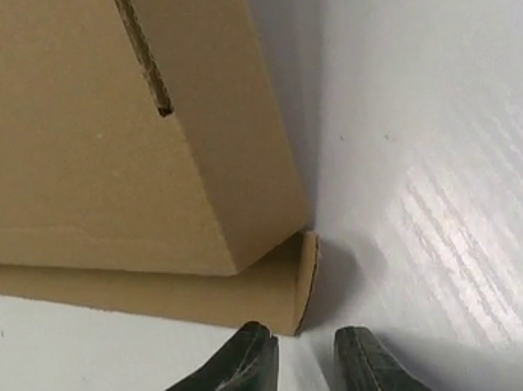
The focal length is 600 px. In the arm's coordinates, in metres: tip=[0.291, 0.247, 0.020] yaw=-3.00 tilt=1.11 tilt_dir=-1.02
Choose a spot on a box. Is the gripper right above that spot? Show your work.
Box: pixel (55, 78)
Going straight down, the gripper lands at: (337, 335)
Error right in the picture ≈ -0.047 m
Error up in the picture ≈ 0.065 m
Picture right, in the arm's axes = (cos(yaw), sin(yaw)) = (cos(-3.00), sin(-3.00)) = (-0.990, -0.141)
Picture up, in the arm's axes = (-sin(yaw), cos(yaw)) = (0.141, -0.990)
Move = error right * picture right + error up * picture up = -0.047 * (-0.990, -0.141) + 0.065 * (0.141, -0.990) = (0.056, -0.058) m
New position = tip + move = (0.291, 0.247) + (0.056, -0.058) = (0.347, 0.189) m
Distance to move = sqrt(0.056^2 + (-0.058)^2) = 0.081 m
Lined up (within 0.02 m)? 0.081 >= 0.02, so no
